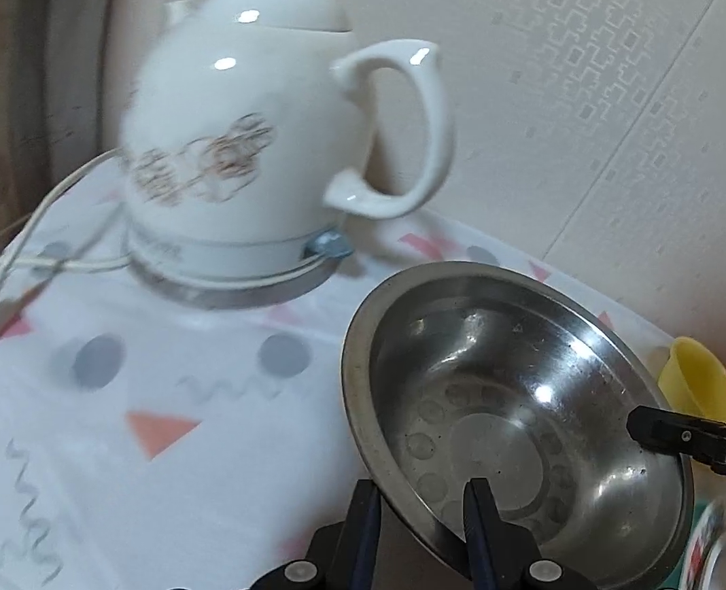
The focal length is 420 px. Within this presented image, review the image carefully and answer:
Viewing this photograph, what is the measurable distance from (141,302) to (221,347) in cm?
5.9

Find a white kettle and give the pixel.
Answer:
[260, 158]

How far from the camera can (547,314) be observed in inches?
7.85

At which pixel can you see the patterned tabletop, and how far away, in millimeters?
[83, 437], 150 millimeters

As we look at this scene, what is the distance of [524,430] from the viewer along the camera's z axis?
18.6 cm

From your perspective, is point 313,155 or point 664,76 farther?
point 664,76

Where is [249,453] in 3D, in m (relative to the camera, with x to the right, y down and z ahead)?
(-0.051, 0.066, 0.167)

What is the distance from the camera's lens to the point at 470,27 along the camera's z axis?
0.253 metres

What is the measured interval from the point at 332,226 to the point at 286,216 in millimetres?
37

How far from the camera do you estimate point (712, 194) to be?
0.273 m

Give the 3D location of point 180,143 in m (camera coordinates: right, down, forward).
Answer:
(-0.081, -0.070, 0.164)

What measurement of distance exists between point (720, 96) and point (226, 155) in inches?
14.18

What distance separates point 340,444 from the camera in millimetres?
181

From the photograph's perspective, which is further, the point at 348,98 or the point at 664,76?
the point at 664,76

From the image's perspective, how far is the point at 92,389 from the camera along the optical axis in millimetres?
168

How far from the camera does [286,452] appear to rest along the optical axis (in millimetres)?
172

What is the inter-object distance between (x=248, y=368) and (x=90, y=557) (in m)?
0.118

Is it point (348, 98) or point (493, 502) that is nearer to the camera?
point (493, 502)

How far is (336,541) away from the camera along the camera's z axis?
8.2 cm
